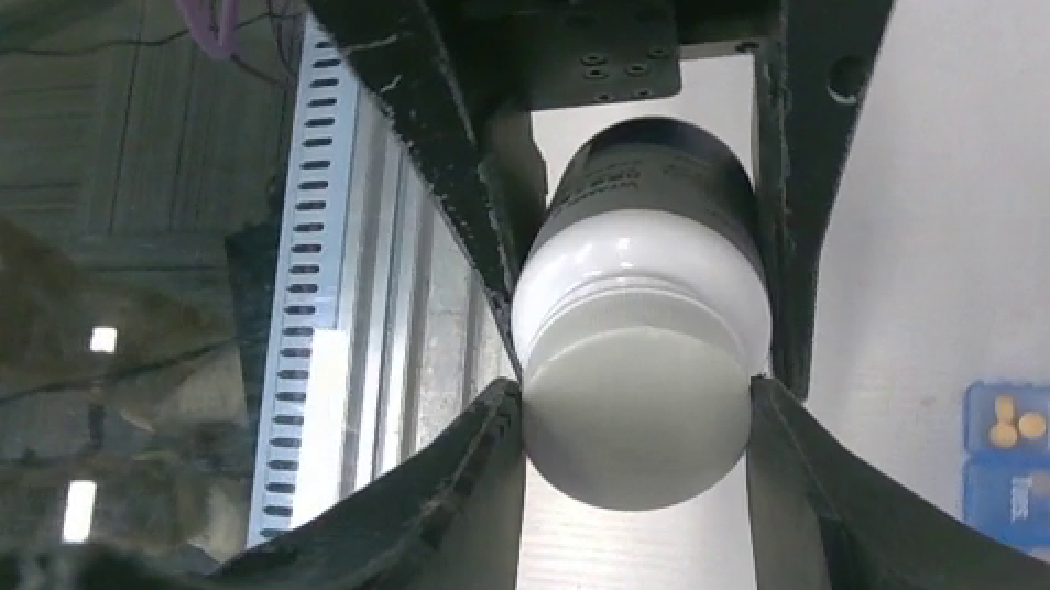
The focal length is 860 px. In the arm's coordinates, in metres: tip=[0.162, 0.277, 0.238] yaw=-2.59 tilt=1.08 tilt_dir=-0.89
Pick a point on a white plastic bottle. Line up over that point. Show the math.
White plastic bottle: pixel (641, 315)
Where the gripper would land: (640, 395)
Gap right in the picture ≈ 0.005 m
Gap up in the picture ≈ 0.011 m
Picture right, in the arm's axes = (cos(yaw), sin(yaw)) = (cos(-2.59), sin(-2.59)) = (-0.852, -0.524)
Picture up, in the arm's axes = (-sin(yaw), cos(yaw)) = (0.524, -0.852)
Move = gap right * picture right + gap up * picture up = 0.005 * (-0.852, -0.524) + 0.011 * (0.524, -0.852) = (0.002, -0.012) m
Target = tip + move = (0.162, 0.277) + (0.002, -0.012) = (0.164, 0.265) m
Length of the move = sqrt(0.002^2 + (-0.012)^2) = 0.012 m
Lined up before moving (within 0.02 m)? 0.012 < 0.02, so yes
